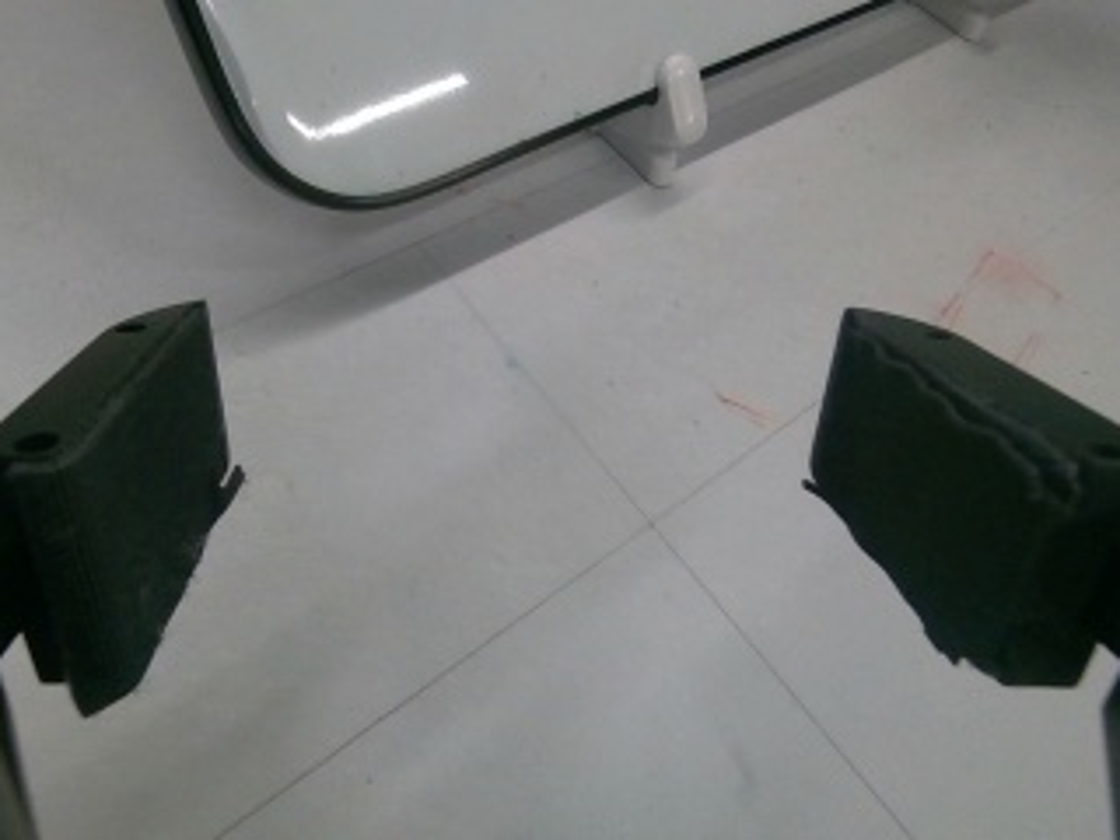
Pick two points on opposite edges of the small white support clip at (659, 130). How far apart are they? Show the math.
Physical size ≈ 2.9 cm
Edge pixels: (628, 162), (702, 88)
Apparent size = sqrt((702 - 628)^2 + (162 - 88)^2) = 105 px
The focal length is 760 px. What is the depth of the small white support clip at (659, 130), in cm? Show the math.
Depth = focal length * physical size / apparent size = 760 * 2.9 / 105 = 21.0 cm
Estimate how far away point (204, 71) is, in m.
0.144
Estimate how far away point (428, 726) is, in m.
0.141
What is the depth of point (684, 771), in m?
0.143
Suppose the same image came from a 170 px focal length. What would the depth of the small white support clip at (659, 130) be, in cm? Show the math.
Depth = focal length * physical size / apparent size = 170 * 2.9 / 105 = 4.7 cm
